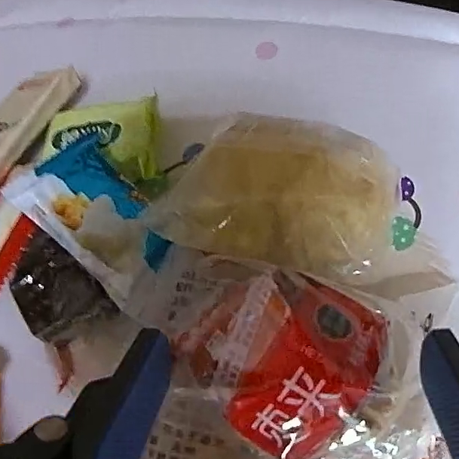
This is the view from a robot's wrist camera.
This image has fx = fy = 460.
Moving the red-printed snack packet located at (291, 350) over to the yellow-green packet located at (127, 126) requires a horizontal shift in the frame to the left.
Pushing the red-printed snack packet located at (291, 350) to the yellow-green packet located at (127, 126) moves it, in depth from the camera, farther
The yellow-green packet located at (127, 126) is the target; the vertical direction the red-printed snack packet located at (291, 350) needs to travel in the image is up.
